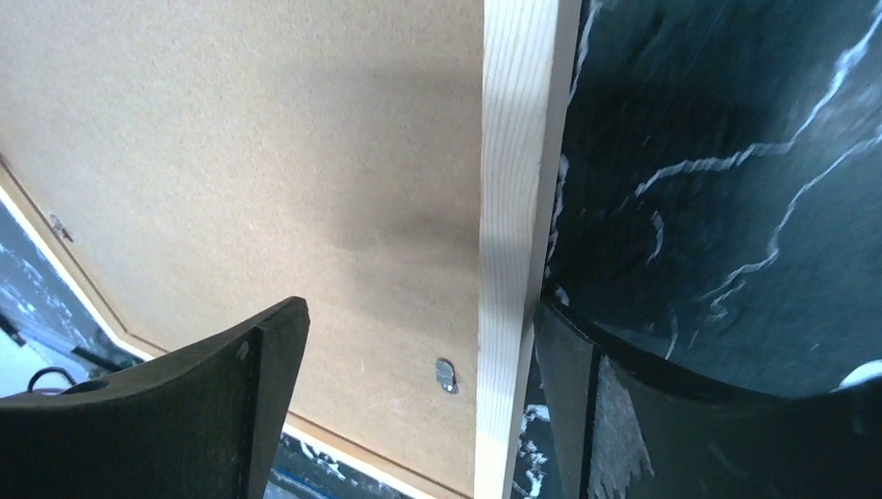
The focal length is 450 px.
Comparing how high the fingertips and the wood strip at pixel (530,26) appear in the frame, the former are lower.
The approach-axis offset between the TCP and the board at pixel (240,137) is 6 cm.
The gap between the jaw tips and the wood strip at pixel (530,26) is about 9 cm.
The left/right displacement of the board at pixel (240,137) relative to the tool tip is 7 cm left.
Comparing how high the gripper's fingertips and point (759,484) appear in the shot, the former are higher.
